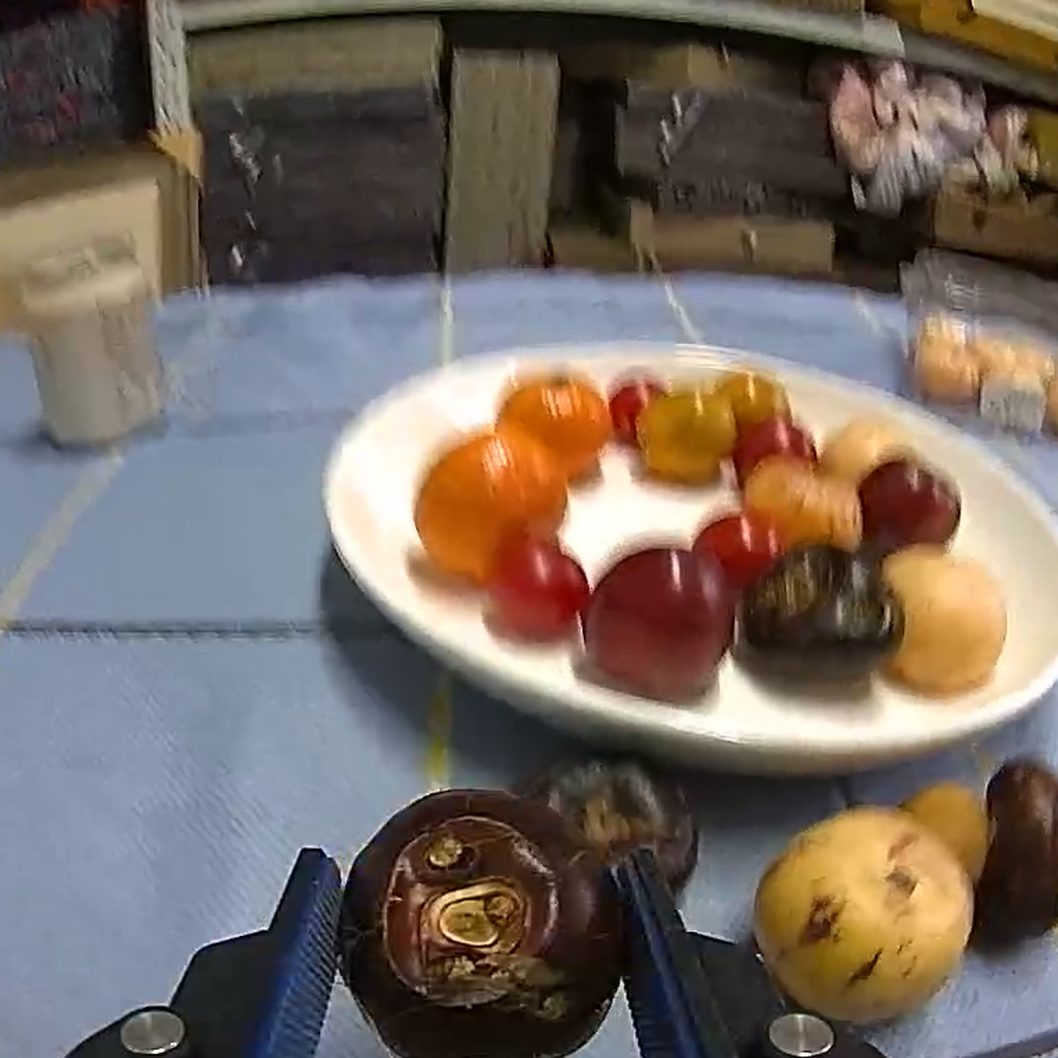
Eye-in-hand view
Which wording, closer to or farther from, turns 'the dark brown fruit at (479, 940) is ___ the lens than the small orange fruit at (494, 484)' into an incorrect statement?
A. closer to
B. farther from
B. farther from
Which of the small orange fruit at (494, 484) or the dark brown fruit at (479, 940) could the wrist camera touch with a longer straight move?
A. the small orange fruit
B. the dark brown fruit
A. the small orange fruit
